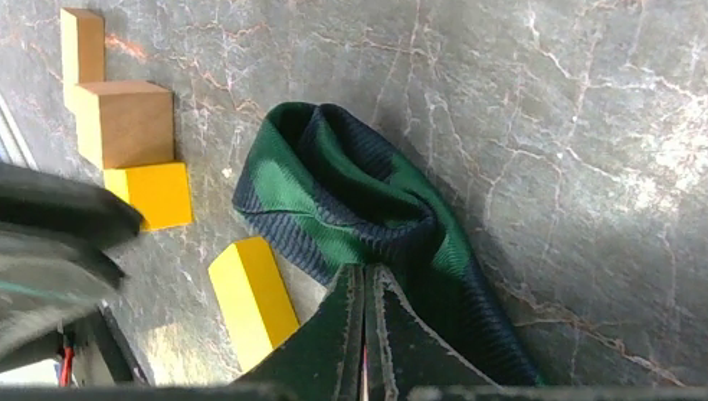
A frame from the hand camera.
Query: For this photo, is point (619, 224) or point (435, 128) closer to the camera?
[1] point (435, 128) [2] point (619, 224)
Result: 2
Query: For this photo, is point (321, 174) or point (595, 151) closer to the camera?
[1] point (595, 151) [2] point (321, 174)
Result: 1
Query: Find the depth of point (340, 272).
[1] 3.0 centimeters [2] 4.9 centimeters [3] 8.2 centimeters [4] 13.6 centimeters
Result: 4
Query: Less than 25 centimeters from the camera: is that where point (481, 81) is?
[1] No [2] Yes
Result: 2
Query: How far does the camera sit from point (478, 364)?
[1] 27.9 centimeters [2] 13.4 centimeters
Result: 2
